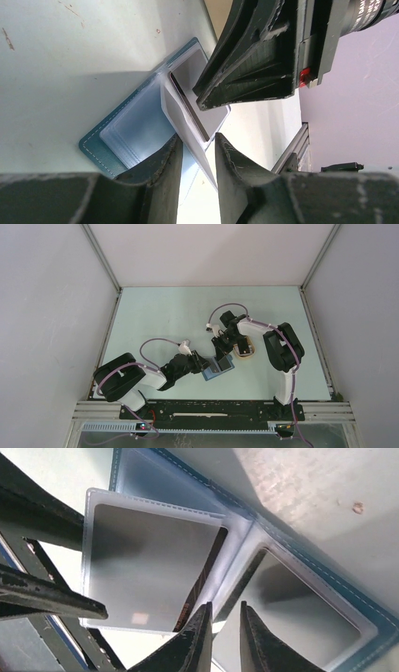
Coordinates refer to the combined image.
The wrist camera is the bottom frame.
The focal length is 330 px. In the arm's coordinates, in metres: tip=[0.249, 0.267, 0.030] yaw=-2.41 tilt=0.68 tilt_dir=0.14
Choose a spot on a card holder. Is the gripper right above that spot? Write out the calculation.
Card holder: pixel (315, 611)
Where the gripper would land: (240, 596)
Gap right in the image ≈ 0.036 m
Gap up in the image ≈ 0.008 m (as if seen from straight overhead; perspective puts the point's pixel below the landing spot)
Image right, in the arm's axes = (cos(yaw), sin(yaw)) = (cos(-2.41), sin(-2.41)) = (-0.744, -0.668)
Image up, in the arm's axes = (-sin(yaw), cos(yaw)) = (0.668, -0.744)
Move = gap right * image right + gap up * image up = 0.036 * (-0.744, -0.668) + 0.008 * (0.668, -0.744) = (-0.021, -0.030) m
Goal = tip + move = (0.249, 0.267) + (-0.021, -0.030) = (0.228, 0.237) m
Distance to move = sqrt((-0.021)^2 + (-0.030)^2) = 0.037 m
Lined up (within 0.02 m)? 0.037 >= 0.02, so no
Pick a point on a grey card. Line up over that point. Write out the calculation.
Grey card: pixel (147, 562)
Where the gripper would land: (240, 596)
Gap right in the image ≈ -0.034 m
Gap up in the image ≈ 0.020 m
Image right, in the arm's axes = (cos(yaw), sin(yaw)) = (cos(-2.41), sin(-2.41)) = (-0.744, -0.668)
Image up, in the arm's axes = (-sin(yaw), cos(yaw)) = (0.668, -0.744)
Move = gap right * image right + gap up * image up = -0.034 * (-0.744, -0.668) + 0.020 * (0.668, -0.744) = (0.039, 0.008) m
Goal = tip + move = (0.249, 0.267) + (0.039, 0.008) = (0.288, 0.275) m
Distance to move = sqrt(0.039^2 + 0.008^2) = 0.040 m
Lined up already (within 0.02 m)? 0.040 >= 0.02, so no
